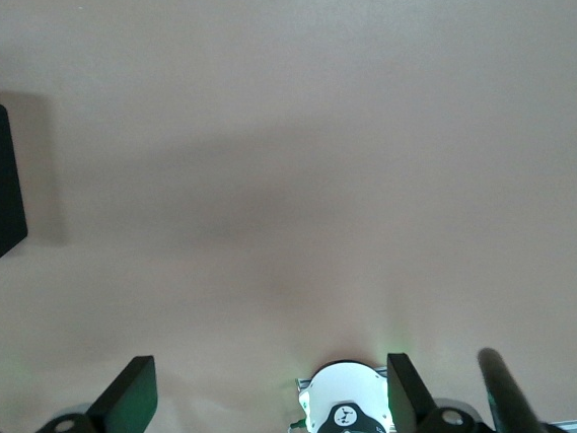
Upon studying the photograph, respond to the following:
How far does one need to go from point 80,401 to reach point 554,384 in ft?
3.122

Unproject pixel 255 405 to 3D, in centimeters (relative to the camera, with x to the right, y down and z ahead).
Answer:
(-6.8, 38.6, 80.0)

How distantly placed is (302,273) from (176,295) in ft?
0.762

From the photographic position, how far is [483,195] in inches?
23.61

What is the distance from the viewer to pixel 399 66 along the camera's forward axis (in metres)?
0.541

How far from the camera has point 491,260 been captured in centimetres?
64.0

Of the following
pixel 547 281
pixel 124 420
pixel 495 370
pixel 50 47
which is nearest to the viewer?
pixel 124 420

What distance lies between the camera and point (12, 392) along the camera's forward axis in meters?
0.831

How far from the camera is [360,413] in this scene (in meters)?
0.644

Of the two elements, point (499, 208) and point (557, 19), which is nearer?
point (557, 19)

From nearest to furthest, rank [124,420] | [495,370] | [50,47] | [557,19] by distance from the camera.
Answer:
[124,420] < [495,370] < [557,19] < [50,47]

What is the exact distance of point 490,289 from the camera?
26.01 inches

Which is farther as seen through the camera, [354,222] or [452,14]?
[354,222]

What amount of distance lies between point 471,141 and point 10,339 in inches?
35.90

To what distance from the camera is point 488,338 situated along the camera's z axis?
0.698m

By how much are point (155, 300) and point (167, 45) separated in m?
0.433

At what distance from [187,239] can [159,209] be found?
0.067m

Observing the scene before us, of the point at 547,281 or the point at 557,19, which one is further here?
the point at 547,281

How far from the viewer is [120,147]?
61.3cm

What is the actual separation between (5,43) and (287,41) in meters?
0.403

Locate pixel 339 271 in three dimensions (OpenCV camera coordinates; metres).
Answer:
(0.087, 0.093, 0.668)

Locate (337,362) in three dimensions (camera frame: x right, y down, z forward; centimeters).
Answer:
(9.3, 27.8, 74.3)

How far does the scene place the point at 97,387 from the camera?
31.89 inches
